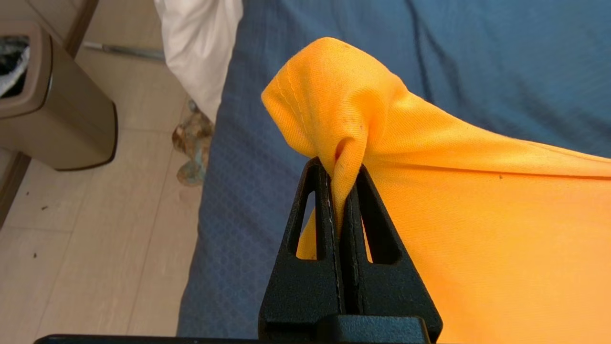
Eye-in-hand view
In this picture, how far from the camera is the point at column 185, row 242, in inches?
About 34.1in.

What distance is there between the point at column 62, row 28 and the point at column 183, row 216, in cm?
That's roughly 76.6cm.

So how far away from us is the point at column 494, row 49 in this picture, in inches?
Close to 11.5in.

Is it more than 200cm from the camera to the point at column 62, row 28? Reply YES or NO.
NO

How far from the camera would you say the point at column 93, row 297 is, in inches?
The camera is 31.8in from the point at column 93, row 297.

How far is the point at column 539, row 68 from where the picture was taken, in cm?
The point at column 539, row 68 sits about 29.0cm away.

